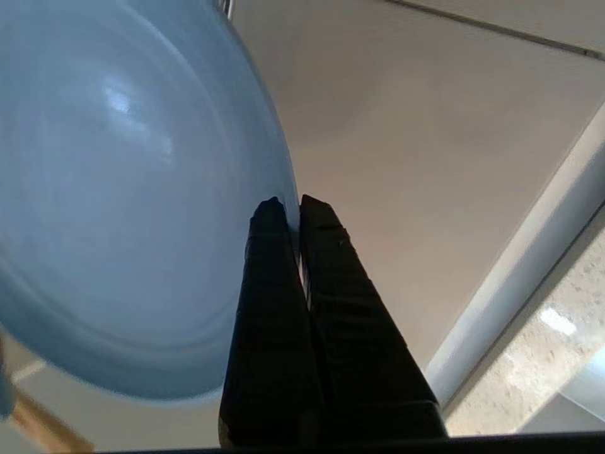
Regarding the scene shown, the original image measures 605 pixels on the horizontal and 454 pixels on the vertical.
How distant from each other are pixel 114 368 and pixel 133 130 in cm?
11.1

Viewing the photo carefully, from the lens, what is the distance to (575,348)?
0.841 feet

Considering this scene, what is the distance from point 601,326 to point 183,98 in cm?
25.2

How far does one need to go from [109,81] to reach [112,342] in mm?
120

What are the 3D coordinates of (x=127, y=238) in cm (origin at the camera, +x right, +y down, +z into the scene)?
(-8.2, 0.5, 18.5)

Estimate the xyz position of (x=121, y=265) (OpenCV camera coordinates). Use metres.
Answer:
(-0.087, 0.018, 0.188)

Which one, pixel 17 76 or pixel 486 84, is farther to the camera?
pixel 486 84

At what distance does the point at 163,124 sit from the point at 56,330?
119 millimetres

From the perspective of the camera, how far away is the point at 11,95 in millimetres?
169

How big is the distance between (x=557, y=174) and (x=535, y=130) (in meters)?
0.028

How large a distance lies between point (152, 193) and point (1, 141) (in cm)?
8.0

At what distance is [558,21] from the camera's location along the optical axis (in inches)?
9.05

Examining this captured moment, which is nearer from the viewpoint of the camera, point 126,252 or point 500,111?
point 126,252

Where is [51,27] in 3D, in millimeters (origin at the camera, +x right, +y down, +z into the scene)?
(-99, -79, 152)

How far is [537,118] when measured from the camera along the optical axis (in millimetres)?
249

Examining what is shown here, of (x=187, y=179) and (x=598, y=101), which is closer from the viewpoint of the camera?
(x=187, y=179)

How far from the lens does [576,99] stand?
0.771 feet

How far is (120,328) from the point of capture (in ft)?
0.622

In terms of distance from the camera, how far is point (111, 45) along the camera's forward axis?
147mm

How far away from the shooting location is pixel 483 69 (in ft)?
0.848

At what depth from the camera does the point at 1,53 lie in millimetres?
159
